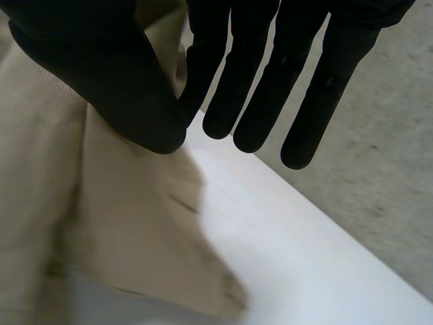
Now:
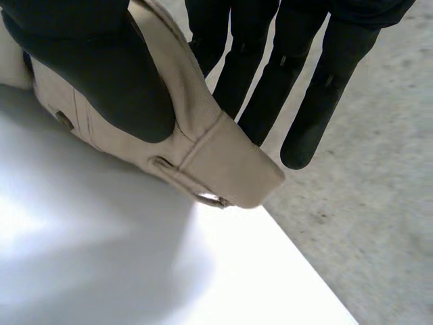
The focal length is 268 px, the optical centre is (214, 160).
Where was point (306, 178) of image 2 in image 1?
[354, 176]
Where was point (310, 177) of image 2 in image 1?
[359, 174]
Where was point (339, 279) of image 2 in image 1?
[409, 269]
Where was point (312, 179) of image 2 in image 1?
[361, 176]
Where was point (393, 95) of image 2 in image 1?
[426, 82]
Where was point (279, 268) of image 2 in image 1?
[342, 263]
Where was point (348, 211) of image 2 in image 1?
[403, 201]
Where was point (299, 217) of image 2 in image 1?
[356, 214]
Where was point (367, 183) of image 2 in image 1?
[417, 170]
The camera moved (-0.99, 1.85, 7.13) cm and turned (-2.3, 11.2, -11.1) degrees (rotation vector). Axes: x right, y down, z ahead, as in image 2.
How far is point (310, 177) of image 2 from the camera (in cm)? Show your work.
In image 1: (359, 174)
Lens distortion: small
Without the rotation = (359, 174) rotated by (2.3, -11.2, 11.1) degrees = (293, 183)
Disparity in x = 293 - 310 = -17 px
Pixels from centre = 293 - 214 = 79 px
Depth = (focal length * move right - pixels from centre * move ahead) / disparity = (268 * (-0.99) - 79 * 7.13) / (-17) = (-265.32 - 563.27) / (-17) = -828.59 / (-17) = 48.7 cm
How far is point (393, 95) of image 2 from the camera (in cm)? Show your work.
In image 1: (426, 82)
Lens distortion: small
Without the rotation = (426, 82) rotated by (2.3, -11.2, 11.1) degrees = (363, 114)
Disparity in x = 363 - 393 = -30 px
Pixels from centre = 363 - 214 = 149 px
Depth = (focal length * move right - pixels from centre * move ahead) / disparity = (268 * (-0.99) - 149 * 7.13) / (-30) = (-265.32 - 1062.37) / (-30) = -1327.69 / (-30) = 44.3 cm
